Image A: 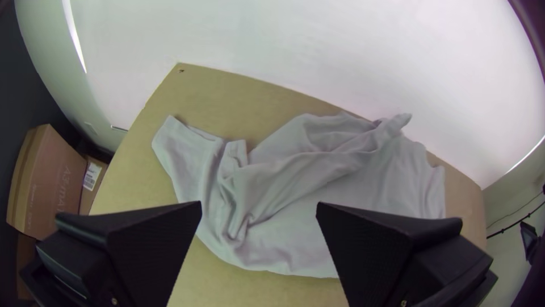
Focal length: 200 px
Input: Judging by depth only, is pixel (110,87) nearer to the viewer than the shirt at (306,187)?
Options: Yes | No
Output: No
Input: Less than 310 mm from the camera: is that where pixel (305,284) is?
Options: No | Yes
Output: Yes
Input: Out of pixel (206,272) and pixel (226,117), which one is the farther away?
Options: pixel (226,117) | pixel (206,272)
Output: pixel (226,117)
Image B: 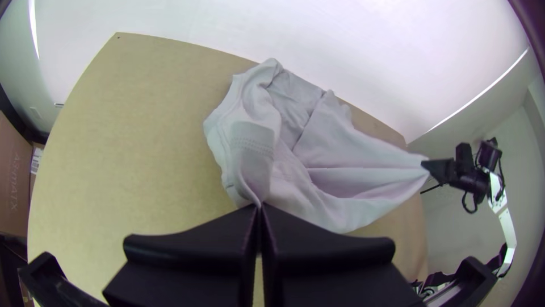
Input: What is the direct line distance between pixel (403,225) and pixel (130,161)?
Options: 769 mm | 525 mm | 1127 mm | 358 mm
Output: 769 mm
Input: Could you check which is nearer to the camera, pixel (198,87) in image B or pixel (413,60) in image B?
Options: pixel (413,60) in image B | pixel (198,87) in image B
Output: pixel (198,87) in image B
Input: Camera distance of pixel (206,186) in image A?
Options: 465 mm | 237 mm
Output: 237 mm
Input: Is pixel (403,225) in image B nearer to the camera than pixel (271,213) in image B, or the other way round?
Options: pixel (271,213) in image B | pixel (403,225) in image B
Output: pixel (271,213) in image B
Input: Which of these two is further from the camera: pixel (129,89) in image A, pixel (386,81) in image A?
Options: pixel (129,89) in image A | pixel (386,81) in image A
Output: pixel (129,89) in image A
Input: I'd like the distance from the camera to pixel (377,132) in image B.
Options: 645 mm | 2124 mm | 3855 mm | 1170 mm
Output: 645 mm
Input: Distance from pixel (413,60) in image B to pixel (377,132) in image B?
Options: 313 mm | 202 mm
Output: 313 mm
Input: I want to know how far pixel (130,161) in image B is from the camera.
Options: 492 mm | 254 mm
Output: 254 mm
